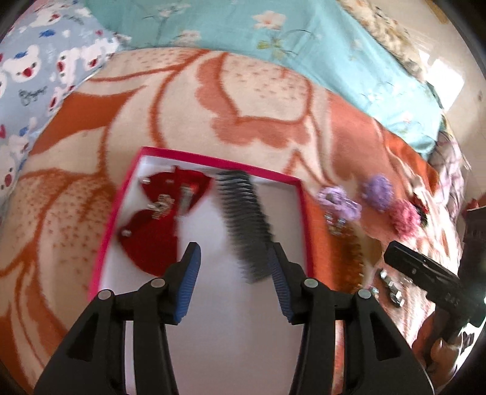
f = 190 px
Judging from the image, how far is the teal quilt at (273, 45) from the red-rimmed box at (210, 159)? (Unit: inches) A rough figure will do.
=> 13
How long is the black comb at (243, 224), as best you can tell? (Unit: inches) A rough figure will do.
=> 5
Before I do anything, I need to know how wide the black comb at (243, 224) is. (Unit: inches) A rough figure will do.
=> 2
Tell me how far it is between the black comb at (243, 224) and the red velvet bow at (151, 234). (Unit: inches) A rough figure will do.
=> 4
